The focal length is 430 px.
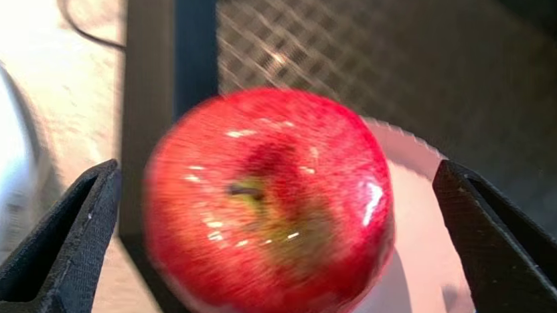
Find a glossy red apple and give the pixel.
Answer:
(270, 211)

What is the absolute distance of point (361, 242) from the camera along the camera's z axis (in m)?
0.12

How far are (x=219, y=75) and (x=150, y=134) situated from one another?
5.4 centimetres

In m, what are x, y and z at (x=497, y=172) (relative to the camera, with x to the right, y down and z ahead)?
(0.089, 0.007, 0.184)

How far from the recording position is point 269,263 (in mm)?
110

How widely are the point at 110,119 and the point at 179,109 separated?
6.4 centimetres

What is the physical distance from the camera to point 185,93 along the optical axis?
183 mm

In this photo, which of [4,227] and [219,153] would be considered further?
[4,227]

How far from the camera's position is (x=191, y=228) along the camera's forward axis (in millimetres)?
115

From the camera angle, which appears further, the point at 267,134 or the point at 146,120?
the point at 146,120

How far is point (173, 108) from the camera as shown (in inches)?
6.88

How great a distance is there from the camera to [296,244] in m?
0.11

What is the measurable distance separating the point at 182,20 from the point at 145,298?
0.12 m

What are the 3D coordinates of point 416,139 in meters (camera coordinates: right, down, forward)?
(0.054, -0.007, 0.178)

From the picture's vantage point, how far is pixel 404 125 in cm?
19.5

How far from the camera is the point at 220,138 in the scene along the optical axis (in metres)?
0.12

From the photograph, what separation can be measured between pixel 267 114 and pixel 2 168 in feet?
0.42
